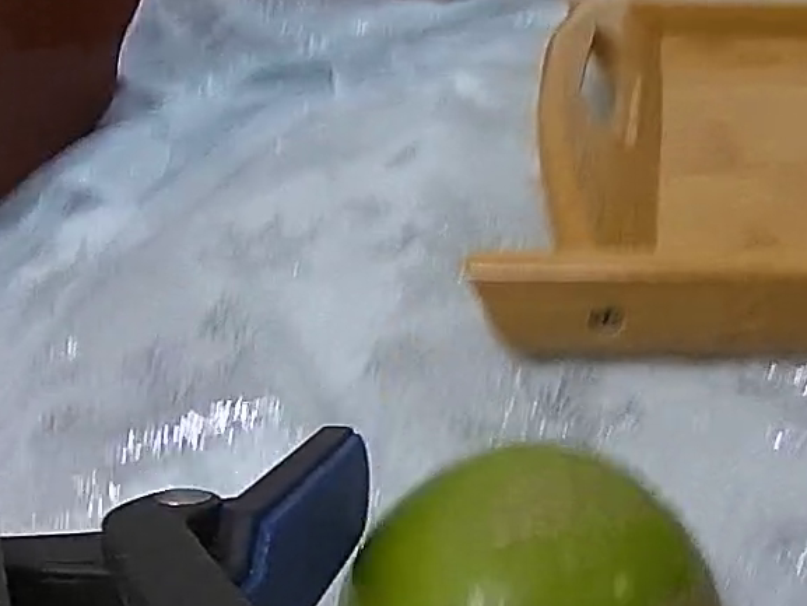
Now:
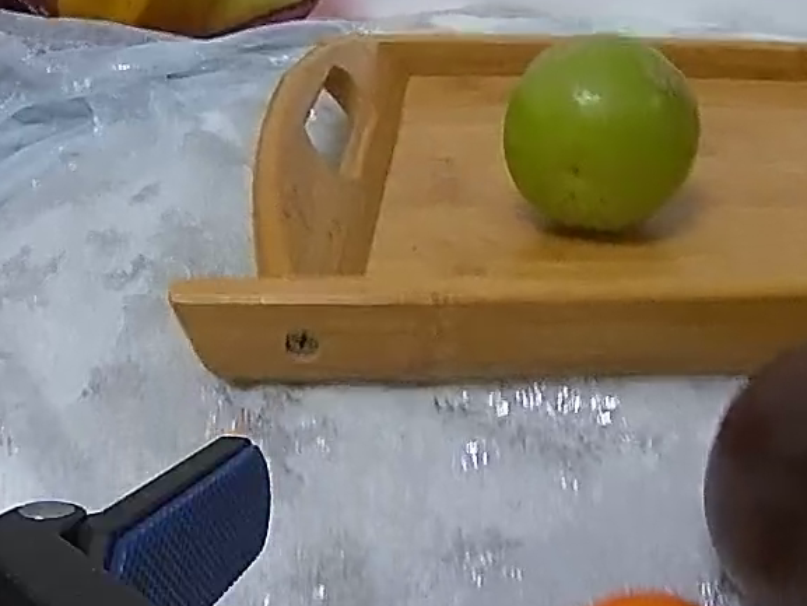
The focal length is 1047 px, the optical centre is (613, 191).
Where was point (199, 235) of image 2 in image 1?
[471, 204]
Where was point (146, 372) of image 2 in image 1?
[430, 349]
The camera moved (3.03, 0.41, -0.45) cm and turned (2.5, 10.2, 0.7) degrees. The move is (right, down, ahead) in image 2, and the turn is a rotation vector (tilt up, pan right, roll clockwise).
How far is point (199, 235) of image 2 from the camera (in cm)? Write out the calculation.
In image 1: (471, 204)
Lens distortion: too large to triangulate
Depth by eye ≈ 32.0 cm
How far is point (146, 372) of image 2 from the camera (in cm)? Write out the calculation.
In image 1: (430, 349)
Lens distortion: too large to triangulate
Depth by eye ≈ 24.8 cm
